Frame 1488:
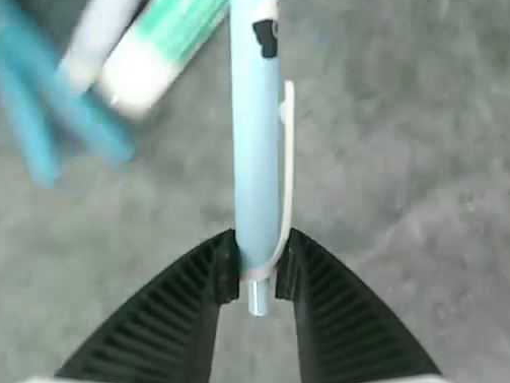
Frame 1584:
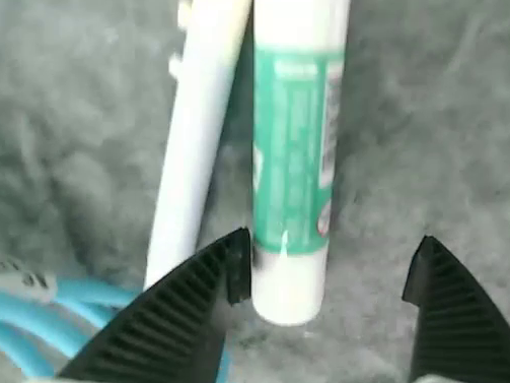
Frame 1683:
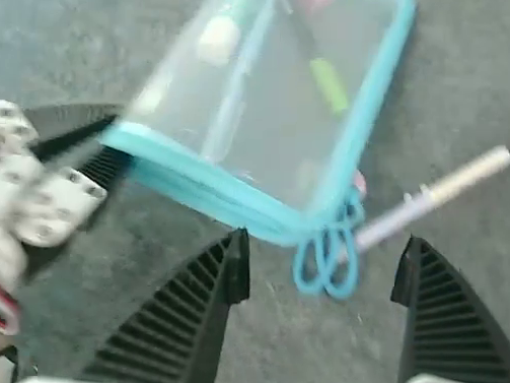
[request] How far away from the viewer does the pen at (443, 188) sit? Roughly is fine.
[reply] 30 centimeters.
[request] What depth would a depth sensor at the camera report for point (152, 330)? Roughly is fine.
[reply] I'd estimate 9 centimeters.
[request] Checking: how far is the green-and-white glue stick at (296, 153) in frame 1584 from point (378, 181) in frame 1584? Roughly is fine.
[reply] approx 3 centimeters
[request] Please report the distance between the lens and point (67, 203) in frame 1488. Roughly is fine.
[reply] The camera is 19 centimeters from point (67, 203) in frame 1488.
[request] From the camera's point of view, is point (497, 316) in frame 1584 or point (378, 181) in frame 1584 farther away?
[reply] That's point (378, 181) in frame 1584.
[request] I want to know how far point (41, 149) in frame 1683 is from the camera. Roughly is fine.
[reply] Close to 22 centimeters.
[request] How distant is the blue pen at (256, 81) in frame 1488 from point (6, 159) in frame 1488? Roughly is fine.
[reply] Looks like 12 centimeters.
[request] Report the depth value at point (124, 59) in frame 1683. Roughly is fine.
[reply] 33 centimeters, roughly.
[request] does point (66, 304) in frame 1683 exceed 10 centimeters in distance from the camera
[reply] Yes.
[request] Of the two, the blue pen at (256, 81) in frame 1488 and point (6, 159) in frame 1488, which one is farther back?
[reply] That would be point (6, 159) in frame 1488.
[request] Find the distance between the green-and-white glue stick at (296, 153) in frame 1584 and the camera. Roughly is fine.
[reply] Approximately 11 centimeters.
